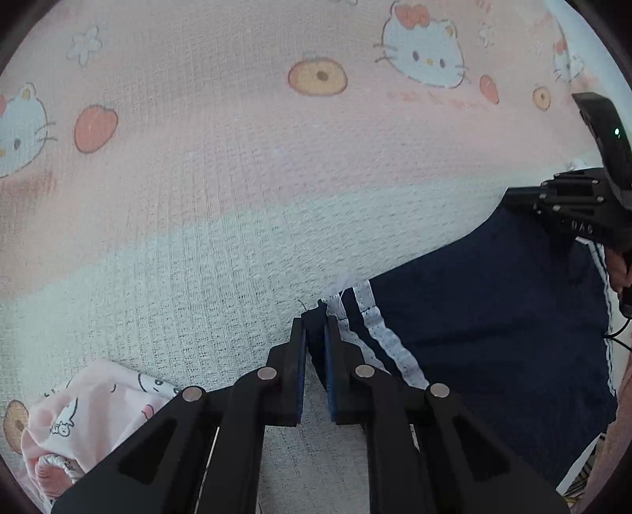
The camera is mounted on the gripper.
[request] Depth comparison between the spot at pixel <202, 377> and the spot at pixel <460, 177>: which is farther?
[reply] spot at pixel <460, 177>
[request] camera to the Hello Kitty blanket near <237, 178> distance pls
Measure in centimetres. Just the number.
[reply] 12.8
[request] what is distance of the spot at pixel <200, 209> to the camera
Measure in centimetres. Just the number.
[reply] 11.9
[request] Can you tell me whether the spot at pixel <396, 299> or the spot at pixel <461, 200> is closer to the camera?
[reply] spot at pixel <396, 299>
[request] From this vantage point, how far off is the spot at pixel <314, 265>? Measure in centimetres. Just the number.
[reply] 11.0
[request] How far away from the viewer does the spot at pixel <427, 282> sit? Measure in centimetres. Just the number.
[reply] 11.2
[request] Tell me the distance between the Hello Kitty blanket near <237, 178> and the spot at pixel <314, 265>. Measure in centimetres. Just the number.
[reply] 6.8
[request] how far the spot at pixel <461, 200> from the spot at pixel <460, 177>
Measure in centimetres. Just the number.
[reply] 2.4
